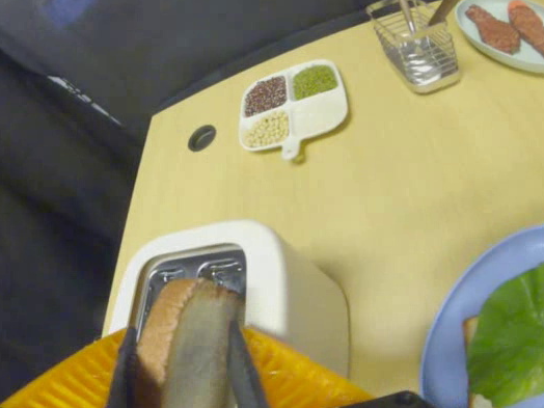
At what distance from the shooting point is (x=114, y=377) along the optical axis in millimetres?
90

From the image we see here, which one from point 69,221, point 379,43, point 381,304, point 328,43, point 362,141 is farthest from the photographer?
point 69,221

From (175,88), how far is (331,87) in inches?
15.98

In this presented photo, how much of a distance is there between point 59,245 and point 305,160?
50.4 cm

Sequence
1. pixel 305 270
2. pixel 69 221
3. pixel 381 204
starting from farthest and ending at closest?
pixel 69 221, pixel 381 204, pixel 305 270

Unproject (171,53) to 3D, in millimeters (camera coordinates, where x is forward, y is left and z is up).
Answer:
(636, 195, 370)

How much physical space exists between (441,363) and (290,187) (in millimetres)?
290

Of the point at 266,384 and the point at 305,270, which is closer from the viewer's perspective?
the point at 266,384

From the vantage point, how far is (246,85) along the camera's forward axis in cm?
59.8

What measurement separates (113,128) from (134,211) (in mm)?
329

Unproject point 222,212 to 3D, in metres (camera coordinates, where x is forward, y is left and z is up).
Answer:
(0.455, 0.066, -0.013)

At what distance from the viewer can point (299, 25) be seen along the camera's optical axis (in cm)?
62.8

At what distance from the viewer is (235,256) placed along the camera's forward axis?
189 millimetres

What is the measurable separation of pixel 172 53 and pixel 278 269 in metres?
0.651

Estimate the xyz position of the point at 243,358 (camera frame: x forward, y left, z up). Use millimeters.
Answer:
(114, 7, -65)

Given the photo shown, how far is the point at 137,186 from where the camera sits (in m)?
0.589

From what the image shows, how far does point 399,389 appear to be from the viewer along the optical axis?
0.244 metres

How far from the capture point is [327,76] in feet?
1.559

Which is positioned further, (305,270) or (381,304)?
(381,304)

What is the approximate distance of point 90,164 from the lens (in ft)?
2.212

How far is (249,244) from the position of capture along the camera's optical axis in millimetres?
185

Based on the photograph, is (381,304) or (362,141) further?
(362,141)

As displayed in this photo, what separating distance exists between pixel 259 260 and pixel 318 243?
0.199m
